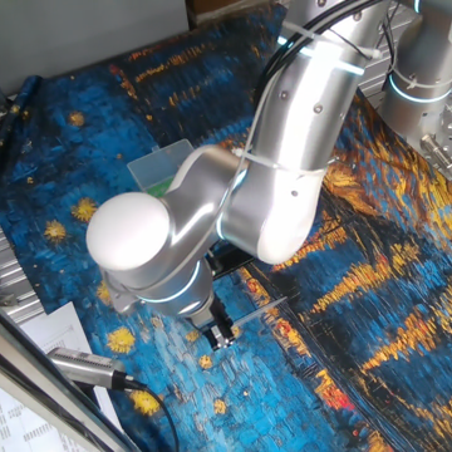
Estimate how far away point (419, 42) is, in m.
1.008
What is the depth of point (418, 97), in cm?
110.1
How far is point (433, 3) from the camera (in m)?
0.925
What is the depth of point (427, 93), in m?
1.090
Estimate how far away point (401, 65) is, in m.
1.074
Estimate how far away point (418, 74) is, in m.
1.056
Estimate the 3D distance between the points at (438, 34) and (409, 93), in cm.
14.7
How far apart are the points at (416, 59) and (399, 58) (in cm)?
4.3
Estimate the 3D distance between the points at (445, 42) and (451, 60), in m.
0.052
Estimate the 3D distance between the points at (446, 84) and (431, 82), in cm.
3.8
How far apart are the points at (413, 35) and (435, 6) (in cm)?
8.9
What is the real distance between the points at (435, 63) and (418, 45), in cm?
4.3
